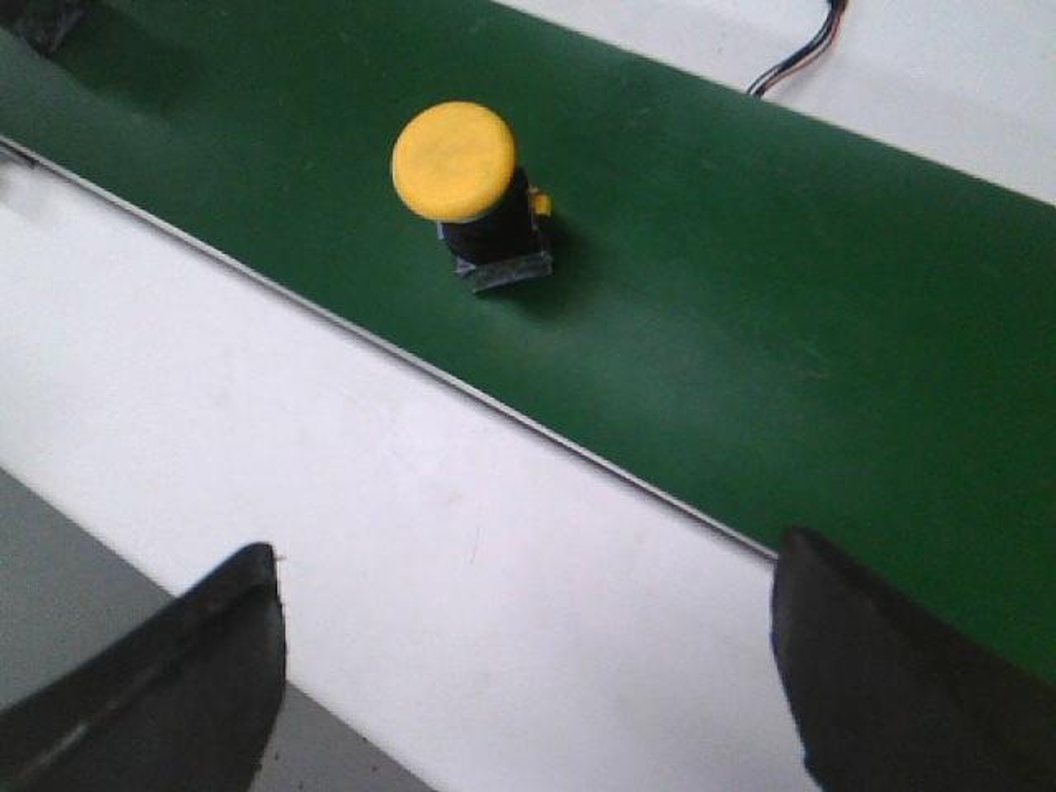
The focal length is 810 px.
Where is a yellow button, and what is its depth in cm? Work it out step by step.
Location: (456, 152)
Edges: (393, 161), (515, 161)
Size in pixels = 515 - 393 = 122 px
Real size ≈ 3.5 cm
Depth = focal length * real size / size in pixels = 810 * 3.5 / 122 = 23.2 cm
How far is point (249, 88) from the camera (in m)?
0.353
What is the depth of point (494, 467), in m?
0.364
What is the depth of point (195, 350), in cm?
40.6
